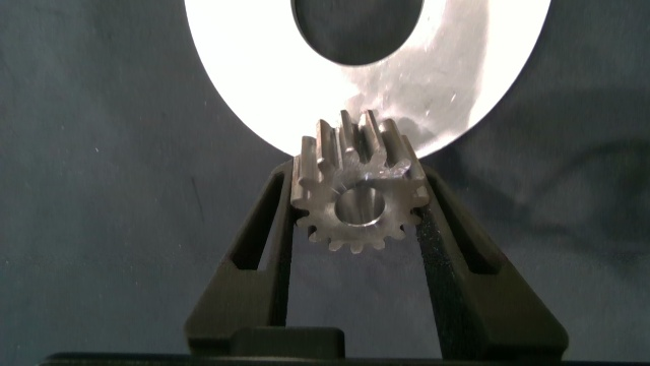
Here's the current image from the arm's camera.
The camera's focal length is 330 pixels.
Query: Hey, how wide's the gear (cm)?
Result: It measures about 3.9 centimeters.
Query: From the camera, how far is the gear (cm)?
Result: Maybe 9.5 centimeters.
